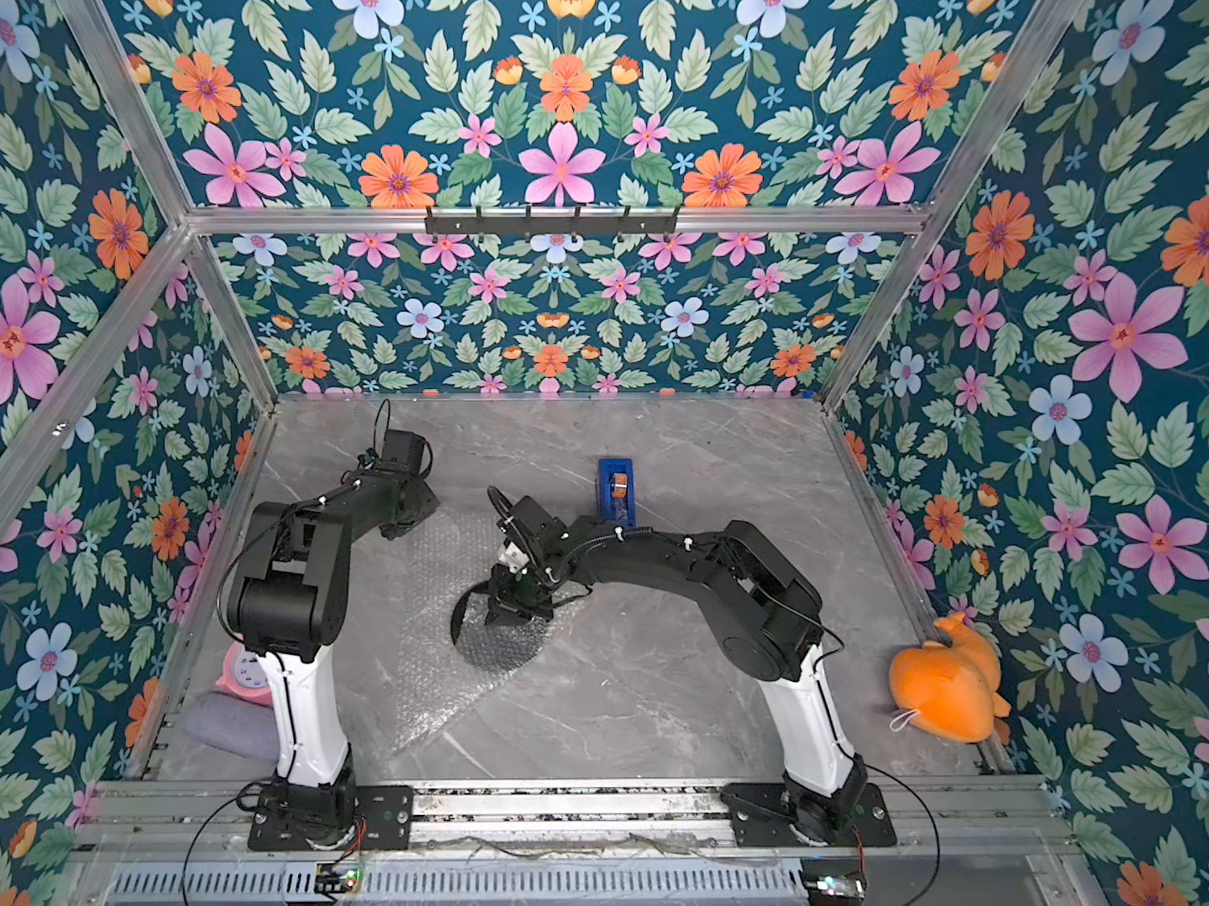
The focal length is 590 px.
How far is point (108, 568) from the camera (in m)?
0.815
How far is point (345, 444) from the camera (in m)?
1.145
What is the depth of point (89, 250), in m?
0.773
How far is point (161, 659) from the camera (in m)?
0.925
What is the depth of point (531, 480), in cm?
110.2
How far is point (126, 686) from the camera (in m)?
0.847
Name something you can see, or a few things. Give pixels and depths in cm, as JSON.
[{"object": "blue tape dispenser", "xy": [616, 475], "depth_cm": 101.6}, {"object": "aluminium mounting rail", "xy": [538, 817], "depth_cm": 76.2}, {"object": "white ventilation grille", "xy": [215, 879], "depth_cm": 71.4}]
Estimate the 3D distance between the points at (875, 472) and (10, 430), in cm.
133.5
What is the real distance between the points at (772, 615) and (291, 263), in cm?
92.6
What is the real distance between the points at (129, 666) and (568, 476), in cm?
75.0
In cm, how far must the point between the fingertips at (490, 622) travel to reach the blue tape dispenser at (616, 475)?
32.5
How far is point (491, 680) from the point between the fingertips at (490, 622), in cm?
9.9
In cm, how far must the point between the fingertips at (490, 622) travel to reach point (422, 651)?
11.0
